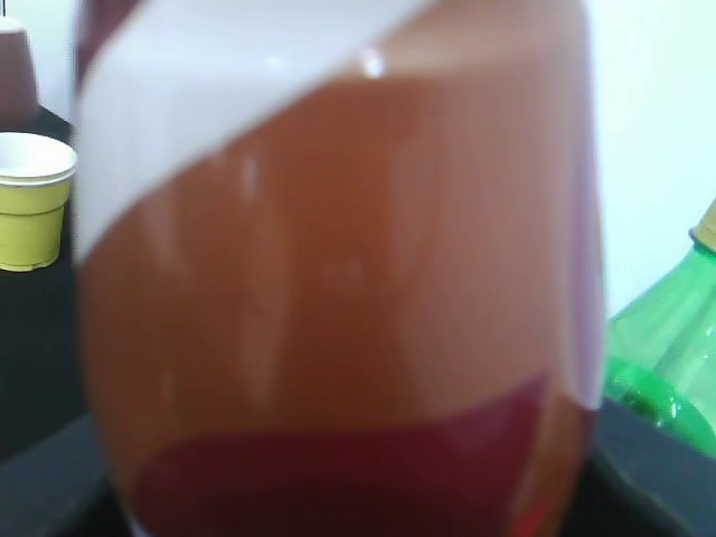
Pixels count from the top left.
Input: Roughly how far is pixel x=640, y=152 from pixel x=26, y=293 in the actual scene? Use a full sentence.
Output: The vector from pixel x=640, y=152 to pixel x=26, y=293 has a length of 0.436 m.
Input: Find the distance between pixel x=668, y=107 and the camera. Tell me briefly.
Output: The photo places pixel x=668, y=107 at a depth of 0.400 m.
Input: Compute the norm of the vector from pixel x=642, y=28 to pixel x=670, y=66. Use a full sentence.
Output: Measured in 3D, the distance from pixel x=642, y=28 to pixel x=670, y=66 is 0.033 m.
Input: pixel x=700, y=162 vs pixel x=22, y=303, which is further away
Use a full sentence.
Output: Of the pair pixel x=700, y=162 and pixel x=22, y=303, the one farther out is pixel x=700, y=162.
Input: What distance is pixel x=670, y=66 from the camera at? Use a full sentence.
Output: From where the picture was taken, pixel x=670, y=66 is about 0.392 m away.
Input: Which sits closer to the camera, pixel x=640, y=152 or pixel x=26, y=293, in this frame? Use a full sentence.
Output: For pixel x=640, y=152 versus pixel x=26, y=293, closer to the camera is pixel x=26, y=293.
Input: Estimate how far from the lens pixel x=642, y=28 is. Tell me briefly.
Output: The camera is separated from pixel x=642, y=28 by 0.391 m.
